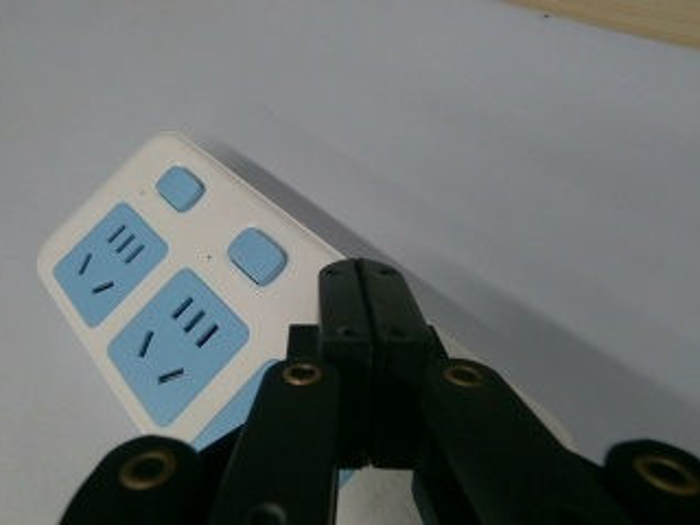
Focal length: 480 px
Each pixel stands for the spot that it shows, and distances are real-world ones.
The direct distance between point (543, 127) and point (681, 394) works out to 8.8 centimeters.
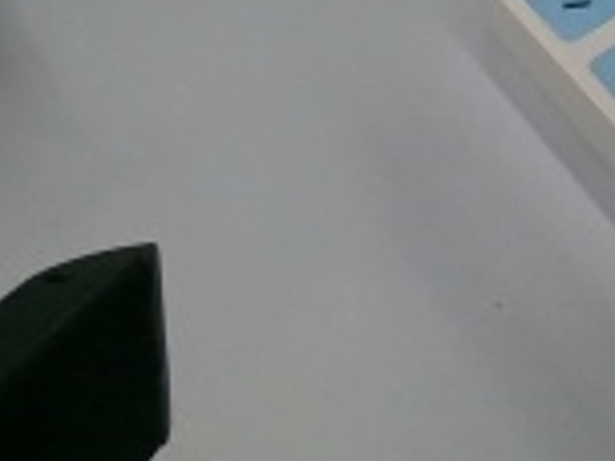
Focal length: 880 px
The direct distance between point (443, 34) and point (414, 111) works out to 3.0 centimeters.
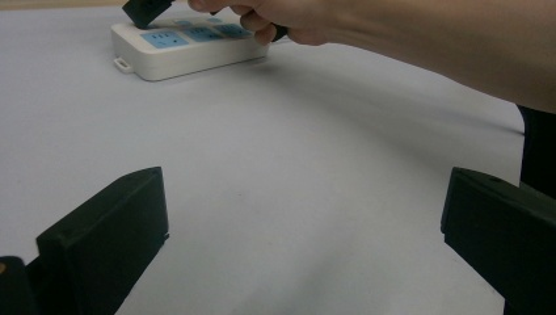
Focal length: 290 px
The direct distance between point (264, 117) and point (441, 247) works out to 17.4 centimeters.
